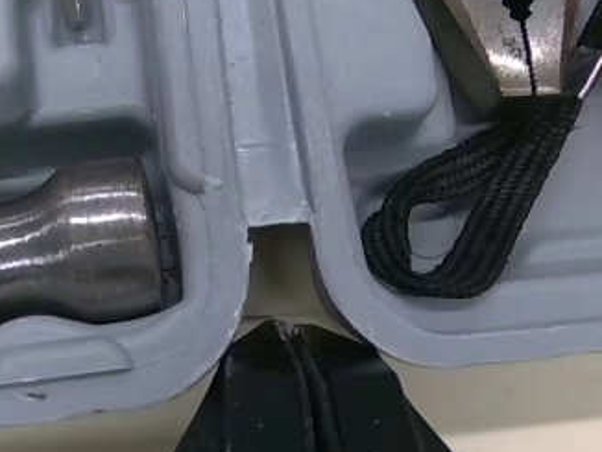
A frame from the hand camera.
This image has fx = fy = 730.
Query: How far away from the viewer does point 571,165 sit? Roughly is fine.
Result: Approximately 11 cm.
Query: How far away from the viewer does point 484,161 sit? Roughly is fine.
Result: Approximately 10 cm.
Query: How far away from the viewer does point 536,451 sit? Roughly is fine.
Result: Approximately 10 cm.
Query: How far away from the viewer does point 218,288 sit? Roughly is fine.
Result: Approximately 8 cm.
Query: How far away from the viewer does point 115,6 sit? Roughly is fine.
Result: Approximately 10 cm.
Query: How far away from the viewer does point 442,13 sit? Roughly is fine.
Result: Approximately 10 cm.
